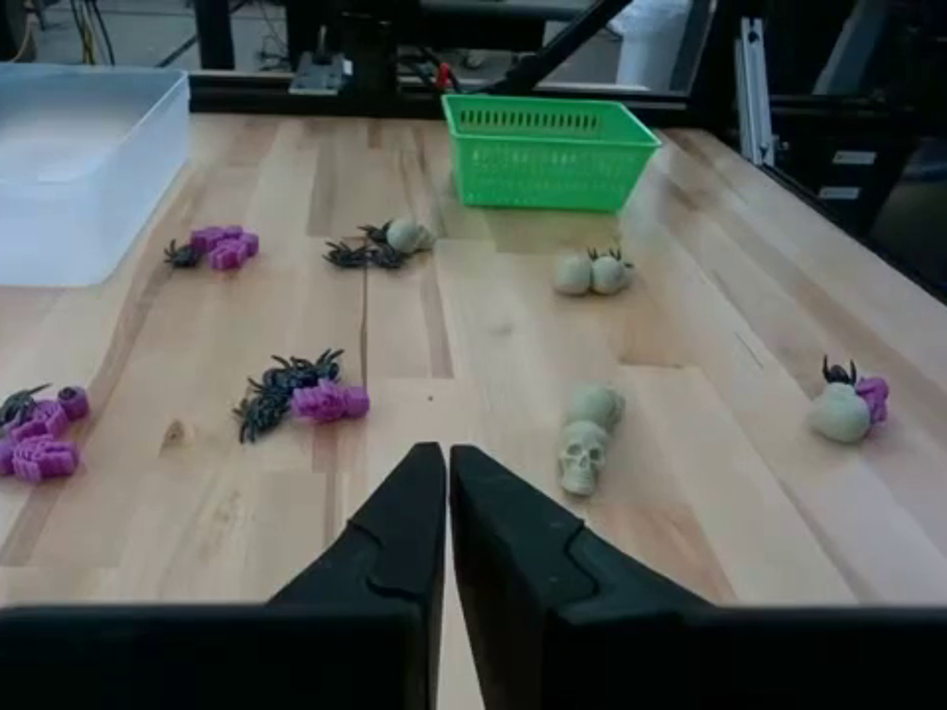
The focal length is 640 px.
Side of the gripper the small black spider located at [14, 411] is on (as seen in the image): left
Which way the small black spider located at [14, 411] moves to reach the black plastic spider located at [180, 255], left or right in the image: right.
toward the black plastic spider located at [180, 255], the camera-relative depth direction for the small black spider located at [14, 411]: farther
